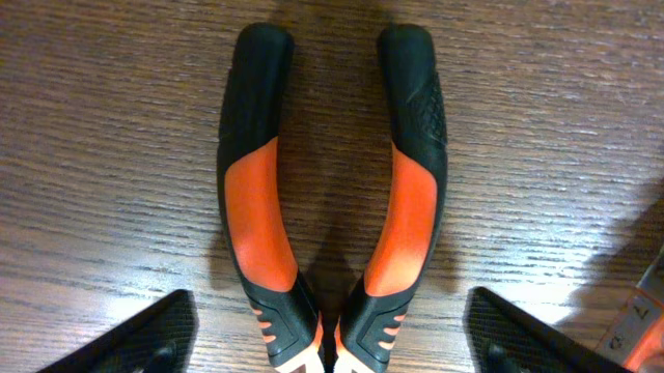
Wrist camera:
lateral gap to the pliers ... 0.5 in to the left.
